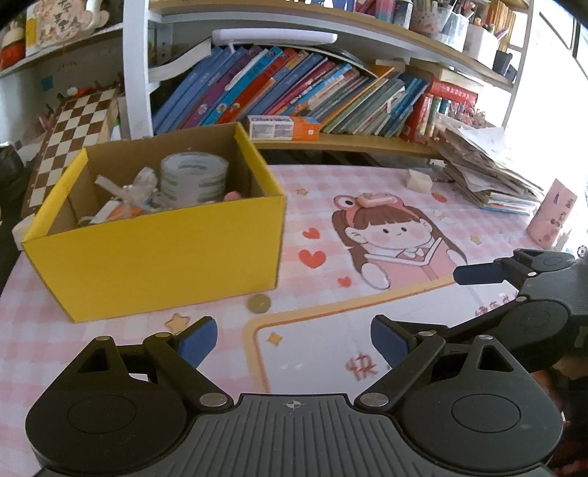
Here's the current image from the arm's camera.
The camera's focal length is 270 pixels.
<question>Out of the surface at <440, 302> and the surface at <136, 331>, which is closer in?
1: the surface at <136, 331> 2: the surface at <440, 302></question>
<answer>1</answer>
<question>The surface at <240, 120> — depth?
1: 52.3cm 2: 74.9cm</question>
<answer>1</answer>
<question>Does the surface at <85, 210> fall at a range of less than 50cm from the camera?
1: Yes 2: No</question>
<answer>1</answer>
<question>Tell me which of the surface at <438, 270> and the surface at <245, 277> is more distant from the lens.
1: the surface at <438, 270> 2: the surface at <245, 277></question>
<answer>1</answer>
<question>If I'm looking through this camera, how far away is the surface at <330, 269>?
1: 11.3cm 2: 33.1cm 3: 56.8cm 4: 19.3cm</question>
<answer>2</answer>
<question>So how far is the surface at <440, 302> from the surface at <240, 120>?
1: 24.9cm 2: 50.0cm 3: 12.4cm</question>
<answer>2</answer>
